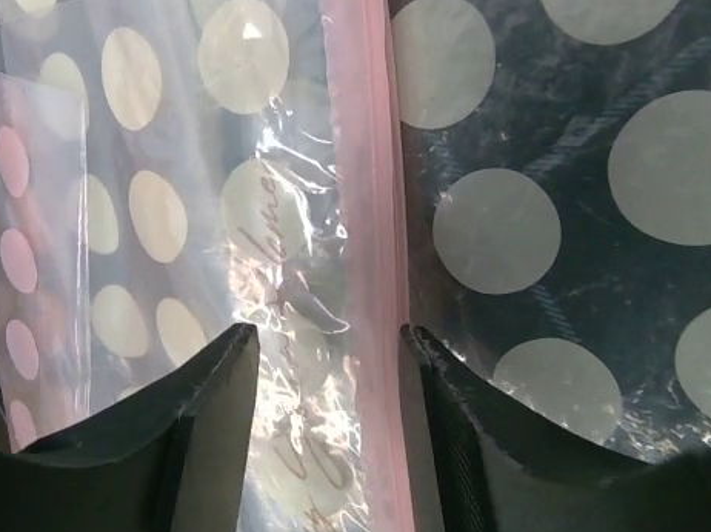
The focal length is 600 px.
Question: Has point (x=274, y=480) got more than 30 cm of space between it and the camera?
Answer: no

Question: At what distance from the camera does point (x=548, y=271) appear, in centimeters? Roughly is fine.
Answer: 14 cm

Question: I want to know how far point (x=250, y=389) is from the camera. In centimeters, please. Roughly is fine.
Answer: 12 cm

Question: Which would the camera see as farther away: point (x=287, y=489) or point (x=656, y=328)?
Answer: point (x=287, y=489)

Question: Distance of point (x=257, y=116) from the lens, in centimeters? Roughly is fine.
Answer: 16 cm

Question: Checking: how far is point (x=134, y=97) from my camera right now, in centimeters? Roughly is fine.
Answer: 19 cm

